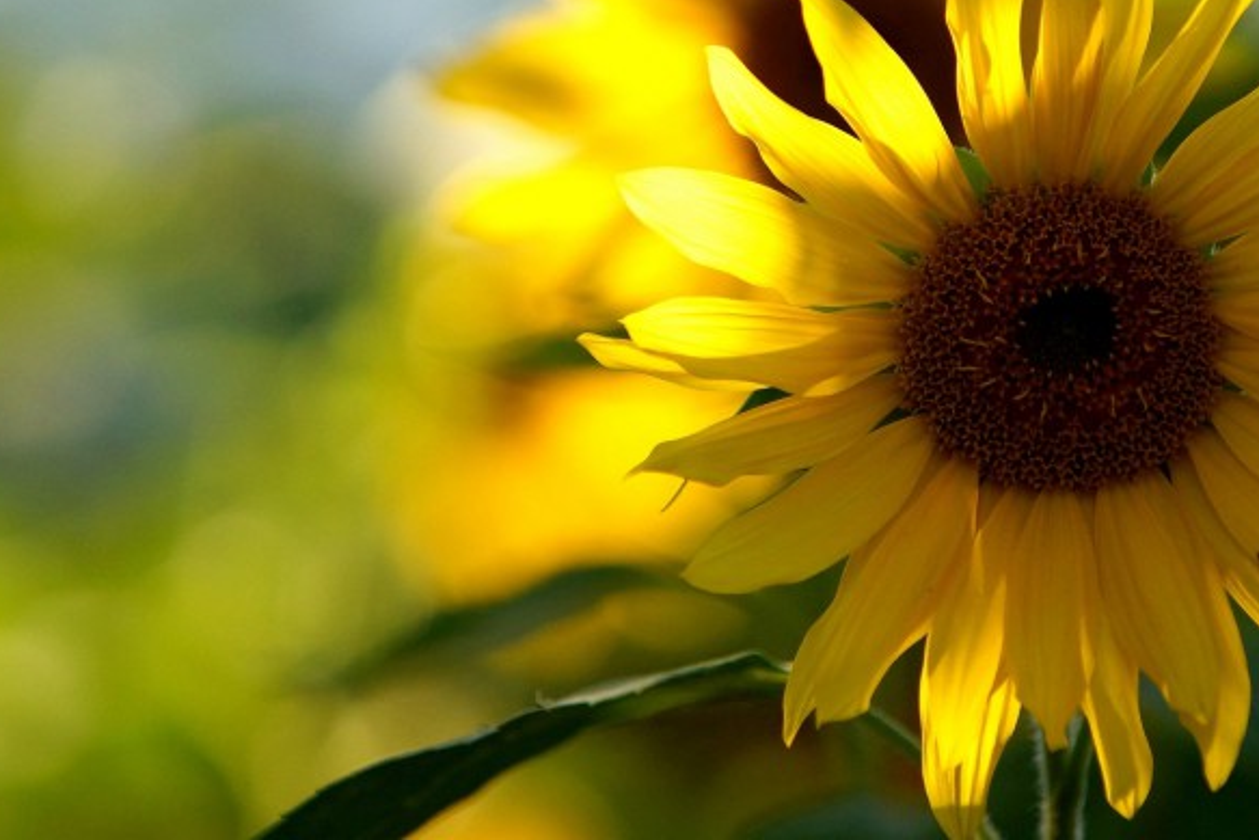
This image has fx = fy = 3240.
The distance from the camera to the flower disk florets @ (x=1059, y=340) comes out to 48.5 cm.
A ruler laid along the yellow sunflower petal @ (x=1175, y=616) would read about 4.2 cm.
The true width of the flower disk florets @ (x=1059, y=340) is 4.4 cm.
